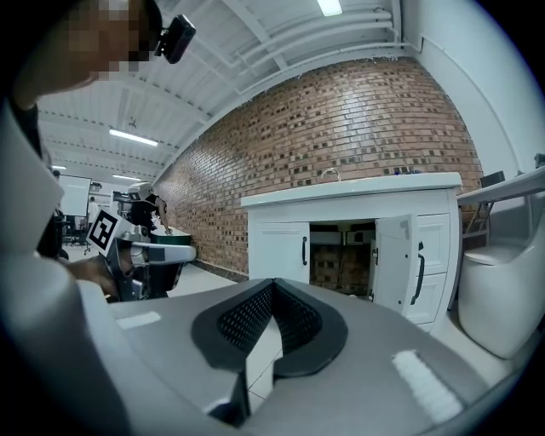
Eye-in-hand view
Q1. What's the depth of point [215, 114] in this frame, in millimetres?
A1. 1999 millimetres

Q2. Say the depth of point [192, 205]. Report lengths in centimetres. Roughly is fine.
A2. 211 centimetres

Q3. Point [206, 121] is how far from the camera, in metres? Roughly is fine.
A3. 2.12 metres

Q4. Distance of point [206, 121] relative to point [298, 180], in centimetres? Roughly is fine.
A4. 254 centimetres

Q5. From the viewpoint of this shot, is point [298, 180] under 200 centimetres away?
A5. Yes

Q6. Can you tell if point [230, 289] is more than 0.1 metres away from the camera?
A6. No

